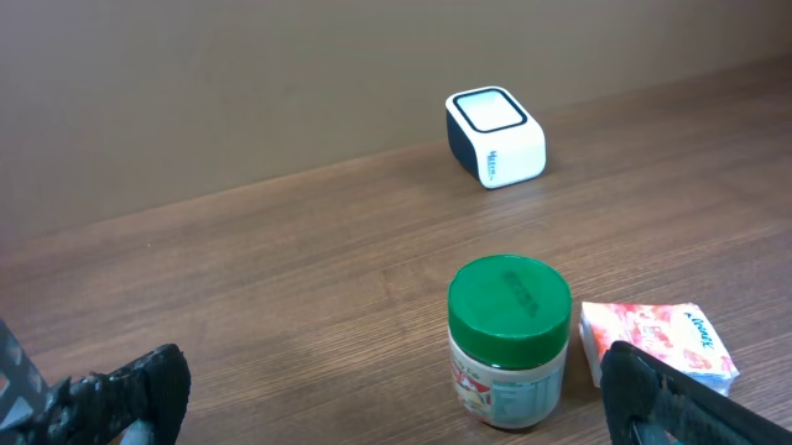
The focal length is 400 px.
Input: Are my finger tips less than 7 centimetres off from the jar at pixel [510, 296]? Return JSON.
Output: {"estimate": false}
